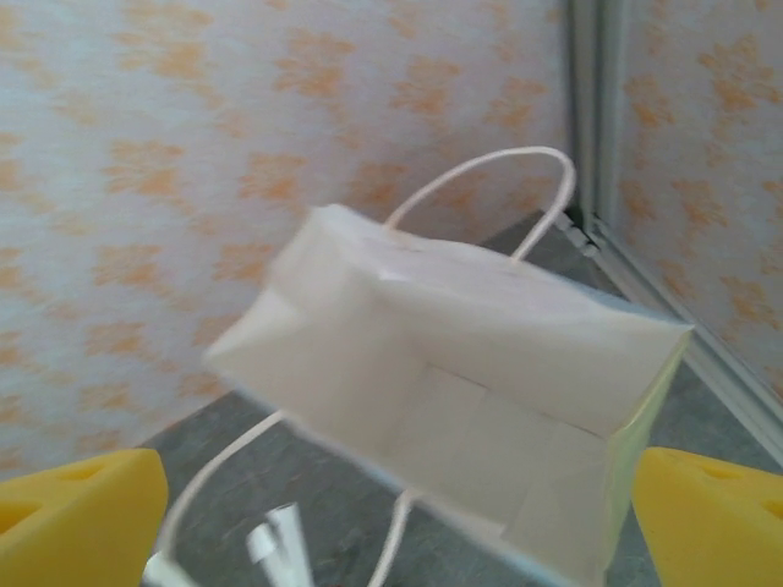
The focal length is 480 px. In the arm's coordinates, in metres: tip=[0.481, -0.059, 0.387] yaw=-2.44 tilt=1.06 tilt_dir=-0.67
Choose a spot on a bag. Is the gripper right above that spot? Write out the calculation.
Bag: pixel (489, 368)
Where the gripper would land: (552, 565)
Error right in the picture ≈ -0.021 m
Error up in the picture ≈ 0.145 m
Picture right, in the arm's axes = (cos(yaw), sin(yaw)) = (cos(-2.44), sin(-2.44)) = (-0.764, -0.645)
Picture up, in the arm's axes = (-sin(yaw), cos(yaw)) = (0.645, -0.764)
Move = error right × picture right + error up × picture up = -0.021 × (-0.764, -0.645) + 0.145 × (0.645, -0.764) = (0.110, -0.097) m
Target = tip + move = (0.481, -0.059) + (0.110, -0.097) = (0.591, -0.156) m
Length of the move = √(0.110² + (-0.097)²) = 0.147 m
Lined up (within 0.02 m)? 0.147 ≥ 0.02, so no
